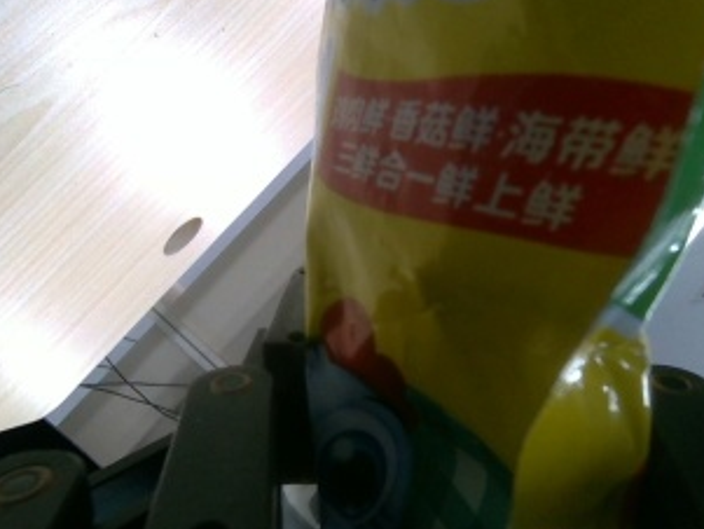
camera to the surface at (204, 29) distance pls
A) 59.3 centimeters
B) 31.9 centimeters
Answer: B)
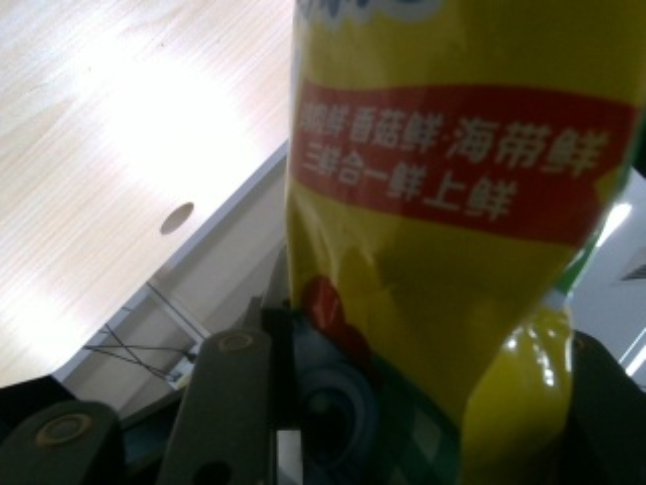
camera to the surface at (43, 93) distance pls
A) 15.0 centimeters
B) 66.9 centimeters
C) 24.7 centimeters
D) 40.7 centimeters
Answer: C)
